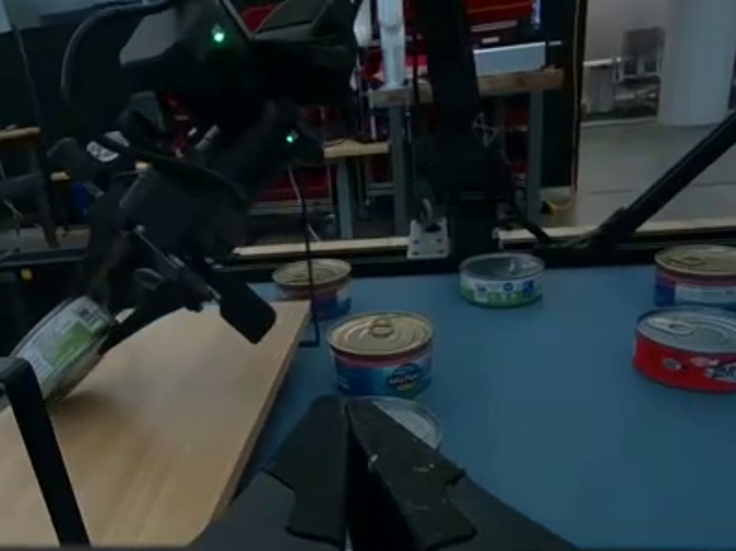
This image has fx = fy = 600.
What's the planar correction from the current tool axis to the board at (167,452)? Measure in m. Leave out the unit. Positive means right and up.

[-0.087, -0.133]

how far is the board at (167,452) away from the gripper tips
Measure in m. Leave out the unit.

0.261

